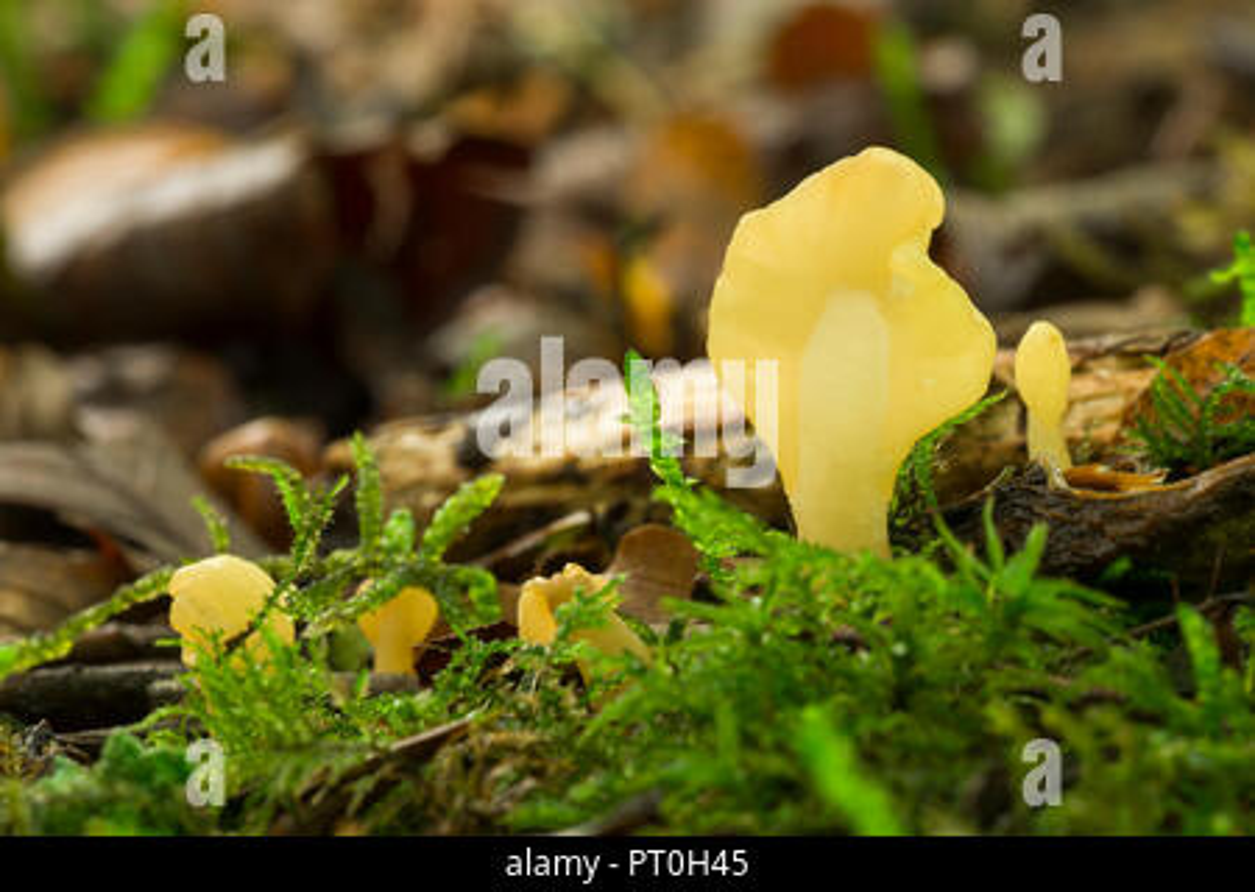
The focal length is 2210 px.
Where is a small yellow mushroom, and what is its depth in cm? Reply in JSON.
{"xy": [846, 338], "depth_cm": 18.0}
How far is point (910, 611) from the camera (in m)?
0.168
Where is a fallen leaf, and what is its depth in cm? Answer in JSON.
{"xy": [653, 570], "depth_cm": 20.8}
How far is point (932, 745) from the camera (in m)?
0.163
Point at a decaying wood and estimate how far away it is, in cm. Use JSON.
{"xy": [687, 391], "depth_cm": 24.1}
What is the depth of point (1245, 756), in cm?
15.8
